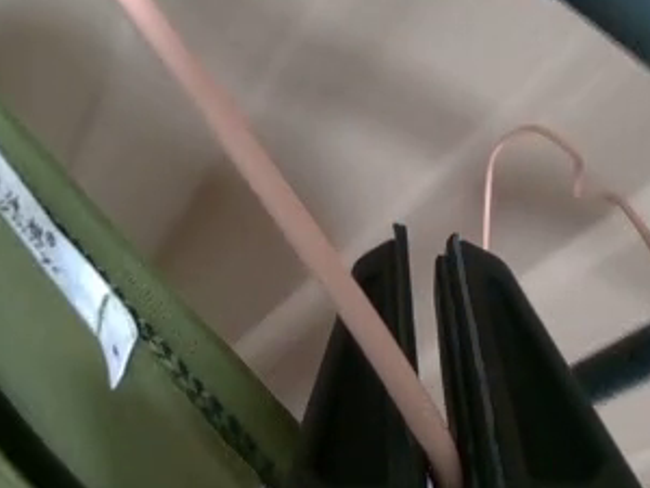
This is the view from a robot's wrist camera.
Operator: is the spot at pixel (586, 313) behind the spot at pixel (271, 61) depth-wise
Robot: Yes
Operator: How much further away from here is the spot at pixel (579, 230) than the spot at pixel (306, 42)? A rough figure will do. Answer in a sentence.
Robot: That's about 125 mm.
Operator: Give me the depth of the spot at pixel (588, 228). A rough figure will do. Tell me briefly.
Robot: Roughly 606 mm from the viewpoint.
Operator: distance from camera to the spot at pixel (479, 105)? A rough figure will do. Tell me briefly.
Robot: Looks like 512 mm.
Operator: Given 1000 mm, is the spot at pixel (443, 131) nearer the camera than that?
Robot: Yes
Operator: Checking: how far is the spot at pixel (271, 61) from the spot at pixel (586, 313)? A rough figure will do. Tell me briefly.
Robot: 425 mm
Operator: Work out how far the spot at pixel (479, 105) is from the spot at pixel (443, 131). A rough figure will do. Answer in a sentence.
Robot: That's roughly 37 mm.
Operator: What is the Euclidean distance between the spot at pixel (588, 228) and the spot at pixel (579, 230)? A rough figure will do. Answer in a sentence.
Robot: They're about 8 mm apart.
